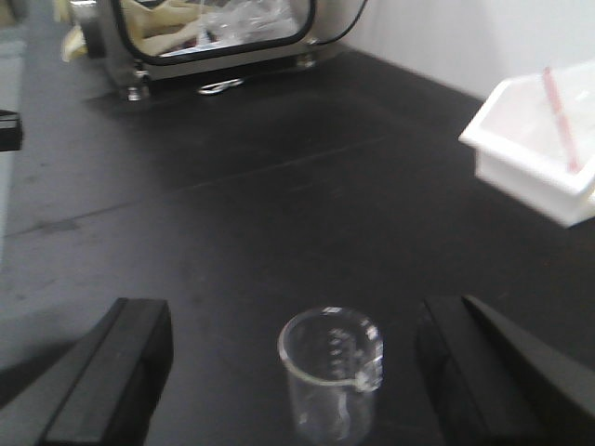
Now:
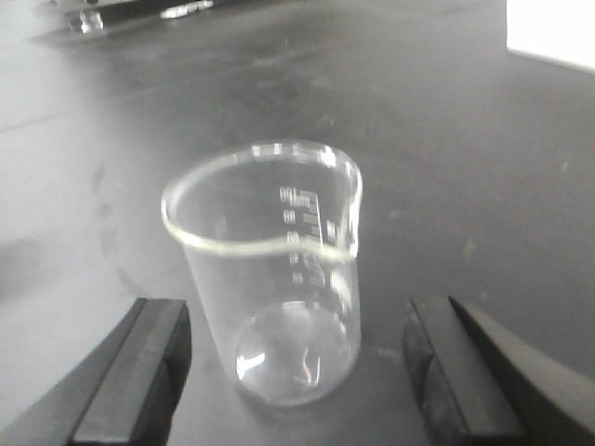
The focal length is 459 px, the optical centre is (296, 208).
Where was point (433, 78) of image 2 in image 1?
[421, 198]
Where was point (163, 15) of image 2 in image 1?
[201, 90]
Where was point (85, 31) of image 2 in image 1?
[133, 100]
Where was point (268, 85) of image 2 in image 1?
[298, 190]
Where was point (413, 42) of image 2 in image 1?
[407, 155]
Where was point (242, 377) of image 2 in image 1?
[306, 432]
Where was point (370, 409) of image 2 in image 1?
out of view
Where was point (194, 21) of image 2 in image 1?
[227, 101]
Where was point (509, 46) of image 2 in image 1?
[477, 173]
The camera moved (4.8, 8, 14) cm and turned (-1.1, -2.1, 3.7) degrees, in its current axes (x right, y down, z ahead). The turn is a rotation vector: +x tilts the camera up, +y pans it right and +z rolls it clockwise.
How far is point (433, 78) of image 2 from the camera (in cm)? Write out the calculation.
In image 1: (421, 198)
Lens distortion: small
Corrected for the turn = (421, 198) rotated by (1.1, 2.1, -3.7) degrees = (438, 180)
Disparity in y = 180 - 78 = 102 px
Pixels from centre = 180 - 208 = -28 px
Depth = (focal length * move down - pixels from centre * move ahead) / disparity = (459 * 8 - (-28) * 14) / 102 = (3672 - (-392)) / 102 = 4064 / 102 = 39.8 cm
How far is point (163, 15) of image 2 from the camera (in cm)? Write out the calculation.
In image 1: (201, 90)
Lens distortion: small
Corrected for the turn = (201, 90) rotated by (1.1, 2.1, -3.7) degrees = (210, 87)
Disparity in y = 87 - 15 = 72 px
Pixels from centre = 87 - 208 = -121 px
Depth = (focal length * move down - pixels from centre * move ahead) / disparity = (459 * 8 - (-121) * 14) / 72 = (3672 - (-1694)) / 72 = 5366 / 72 = 74.5 cm
